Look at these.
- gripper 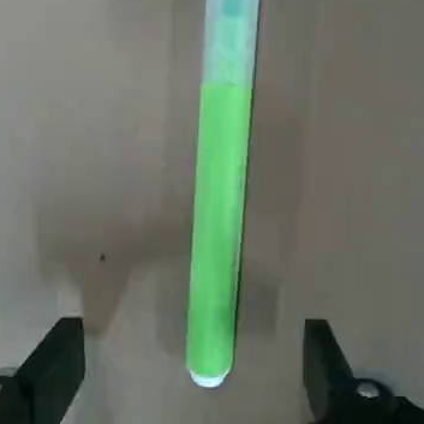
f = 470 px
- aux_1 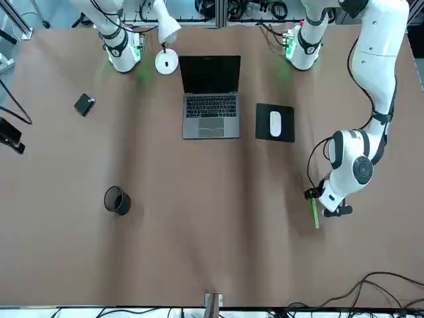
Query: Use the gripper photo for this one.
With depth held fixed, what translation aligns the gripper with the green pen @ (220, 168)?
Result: 8 millimetres to the right, 56 millimetres up.
